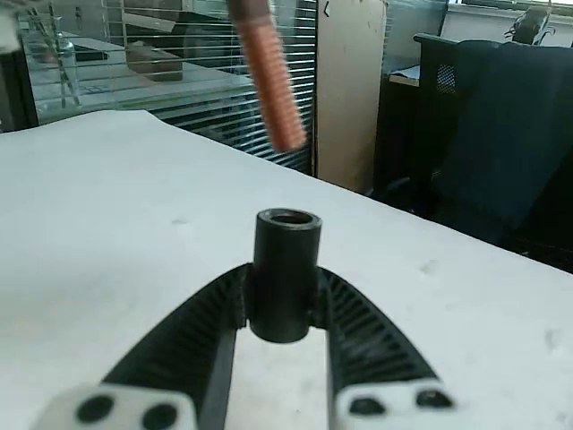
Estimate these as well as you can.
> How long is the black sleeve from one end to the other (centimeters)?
4.1 cm
